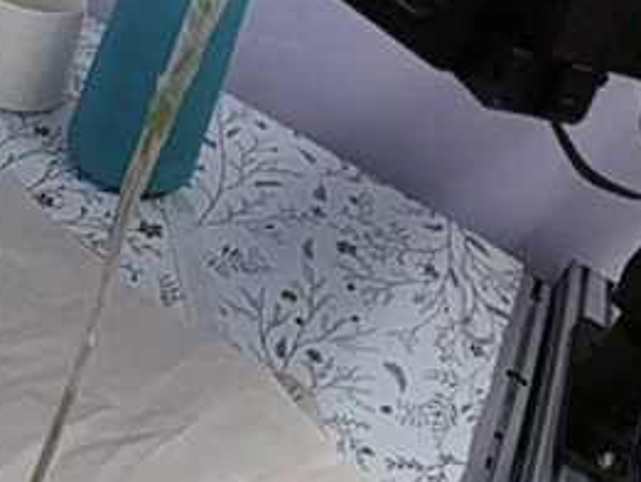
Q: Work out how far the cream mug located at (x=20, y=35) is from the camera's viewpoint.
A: About 0.573m.
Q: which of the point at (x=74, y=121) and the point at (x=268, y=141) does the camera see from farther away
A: The point at (x=268, y=141).
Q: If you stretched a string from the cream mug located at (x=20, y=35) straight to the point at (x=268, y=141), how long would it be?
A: About 0.255m.
